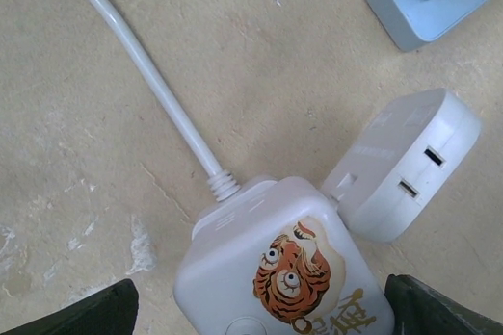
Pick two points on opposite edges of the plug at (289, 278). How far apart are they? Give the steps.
True size ≈ 5.4 cm
Endpoints: (198, 333), (353, 241)
Apparent size = √((353 - 198)² + (333 - 241)²) = 180 px
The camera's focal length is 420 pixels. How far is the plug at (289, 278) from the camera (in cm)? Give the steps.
Depth = focal length × true size / apparent size = 420 × 5.4 / 180 = 12.6 cm
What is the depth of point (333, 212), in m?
0.123
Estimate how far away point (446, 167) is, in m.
0.131
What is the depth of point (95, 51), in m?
0.193
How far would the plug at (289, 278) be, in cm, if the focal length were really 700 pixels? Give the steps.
Depth = focal length × true size / apparent size = 700 × 5.4 / 180 = 21.0 cm
